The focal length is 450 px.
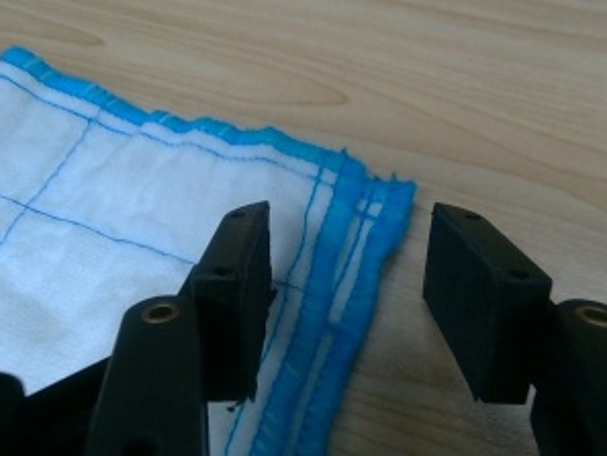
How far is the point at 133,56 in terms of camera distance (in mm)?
163

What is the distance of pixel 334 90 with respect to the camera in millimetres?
145

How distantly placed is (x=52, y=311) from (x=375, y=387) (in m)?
0.083

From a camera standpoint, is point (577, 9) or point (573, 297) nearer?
point (573, 297)

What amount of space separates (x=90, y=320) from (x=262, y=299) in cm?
4.9

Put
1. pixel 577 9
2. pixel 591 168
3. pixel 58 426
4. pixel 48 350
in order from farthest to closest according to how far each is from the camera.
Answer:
pixel 577 9, pixel 591 168, pixel 48 350, pixel 58 426

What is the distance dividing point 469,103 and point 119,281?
11.5 cm

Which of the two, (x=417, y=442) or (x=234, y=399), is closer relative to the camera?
(x=234, y=399)

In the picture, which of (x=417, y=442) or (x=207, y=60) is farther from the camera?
(x=207, y=60)

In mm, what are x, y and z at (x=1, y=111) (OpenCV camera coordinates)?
(-93, -36, 136)

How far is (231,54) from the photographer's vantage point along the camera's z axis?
0.157 metres

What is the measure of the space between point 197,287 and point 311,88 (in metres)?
0.096

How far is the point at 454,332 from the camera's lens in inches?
3.37

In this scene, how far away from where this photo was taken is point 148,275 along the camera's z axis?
11.7 centimetres

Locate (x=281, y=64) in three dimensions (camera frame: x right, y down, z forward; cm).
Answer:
(-0.8, -5.7, 15.2)

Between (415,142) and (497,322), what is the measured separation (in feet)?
0.245

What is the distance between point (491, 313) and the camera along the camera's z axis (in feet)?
0.232

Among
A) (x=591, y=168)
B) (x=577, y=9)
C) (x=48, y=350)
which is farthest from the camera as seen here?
(x=577, y=9)

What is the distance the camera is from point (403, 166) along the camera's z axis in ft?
0.424

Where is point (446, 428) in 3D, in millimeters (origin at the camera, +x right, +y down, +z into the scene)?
(32, 44, 99)

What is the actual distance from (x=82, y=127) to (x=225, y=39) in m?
0.060

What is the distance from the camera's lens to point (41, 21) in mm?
177

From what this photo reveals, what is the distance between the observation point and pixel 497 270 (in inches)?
2.74
